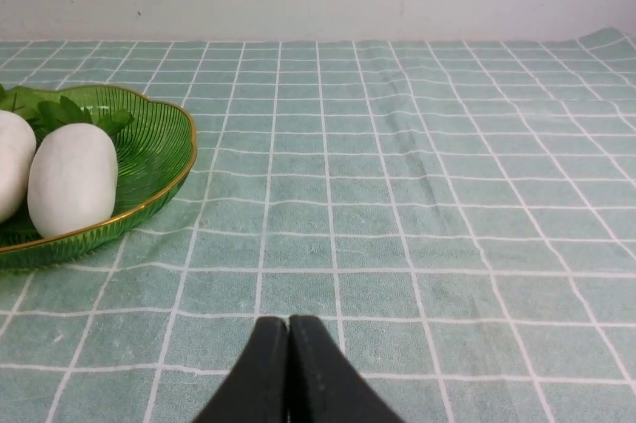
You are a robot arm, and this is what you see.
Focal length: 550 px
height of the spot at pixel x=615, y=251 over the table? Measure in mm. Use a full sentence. The spot at pixel x=615, y=251 is 0 mm above the table.
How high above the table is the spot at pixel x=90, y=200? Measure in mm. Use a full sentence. Measured up from the table, the spot at pixel x=90, y=200 is at 37 mm.
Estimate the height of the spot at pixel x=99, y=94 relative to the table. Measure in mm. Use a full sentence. Measured up from the table, the spot at pixel x=99, y=94 is at 38 mm.
